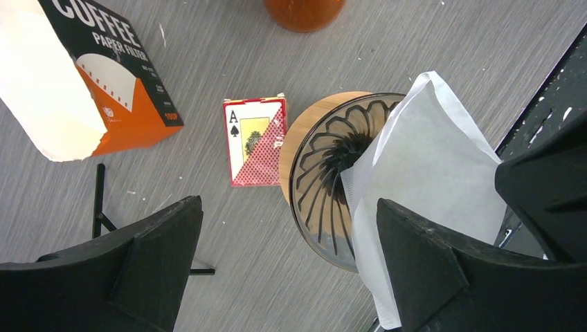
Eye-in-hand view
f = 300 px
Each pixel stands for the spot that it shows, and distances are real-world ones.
The segment joining the spot at (456, 116) and the spot at (466, 286) has a length of 0.102 meters.
The spot at (489, 115) is at a depth of 0.307 meters.
Measured from the camera, the farther of the spot at (556, 21) and the spot at (118, 126) is the spot at (556, 21).
Of the spot at (55, 194) and the spot at (271, 32), the more remote from the camera is the spot at (55, 194).
The photo places the spot at (456, 116) at a depth of 0.149 meters.
The spot at (466, 286) is at a depth of 0.073 meters.
